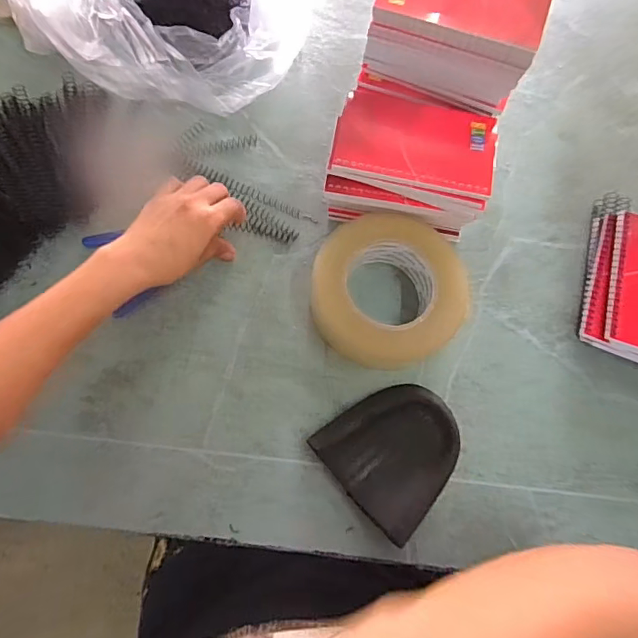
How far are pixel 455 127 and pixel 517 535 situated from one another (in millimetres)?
342

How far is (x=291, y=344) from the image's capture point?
0.449 metres

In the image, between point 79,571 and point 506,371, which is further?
point 79,571

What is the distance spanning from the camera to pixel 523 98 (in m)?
0.533

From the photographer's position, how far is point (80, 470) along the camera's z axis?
0.419 m

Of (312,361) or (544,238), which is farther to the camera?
(544,238)

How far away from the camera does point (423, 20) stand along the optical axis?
0.358 m

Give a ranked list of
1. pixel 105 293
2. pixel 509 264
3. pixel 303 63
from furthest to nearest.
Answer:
pixel 303 63 > pixel 509 264 > pixel 105 293

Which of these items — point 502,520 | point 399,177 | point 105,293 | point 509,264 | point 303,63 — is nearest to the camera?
point 105,293

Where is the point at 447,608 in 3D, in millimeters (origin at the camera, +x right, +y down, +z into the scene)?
(56, 125, 239)

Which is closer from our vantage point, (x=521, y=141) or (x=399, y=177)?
(x=399, y=177)

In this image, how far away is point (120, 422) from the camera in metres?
0.430

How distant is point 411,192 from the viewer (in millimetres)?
399

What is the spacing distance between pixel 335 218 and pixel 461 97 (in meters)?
0.160

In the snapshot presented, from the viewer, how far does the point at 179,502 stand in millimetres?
421

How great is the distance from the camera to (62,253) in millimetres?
457

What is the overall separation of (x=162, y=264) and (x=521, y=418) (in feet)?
1.094

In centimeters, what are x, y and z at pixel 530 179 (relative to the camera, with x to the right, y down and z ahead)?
(22.3, -15.1, 51.0)

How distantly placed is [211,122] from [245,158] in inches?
2.37

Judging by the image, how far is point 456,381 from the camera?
0.450 m

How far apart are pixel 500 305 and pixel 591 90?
0.956ft

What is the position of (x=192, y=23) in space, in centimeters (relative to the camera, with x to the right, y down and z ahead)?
(-13.8, -32.3, 47.8)

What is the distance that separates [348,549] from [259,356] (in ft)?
0.552
